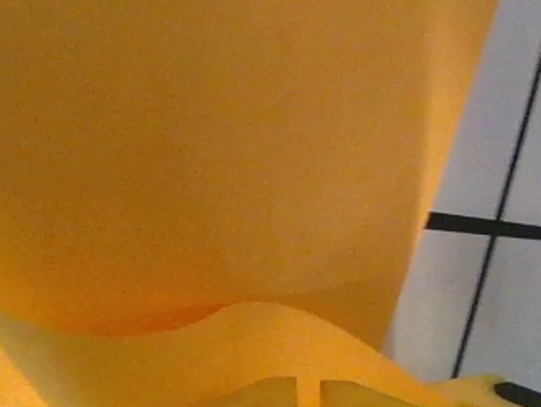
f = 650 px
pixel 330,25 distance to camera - 0.11 metres.
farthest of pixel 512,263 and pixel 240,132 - Pixel 512,263.
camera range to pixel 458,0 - 0.13 metres.
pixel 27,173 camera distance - 0.08 metres.
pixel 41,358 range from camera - 0.09 metres.
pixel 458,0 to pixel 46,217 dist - 0.09 metres.
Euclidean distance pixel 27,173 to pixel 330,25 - 0.05 metres.
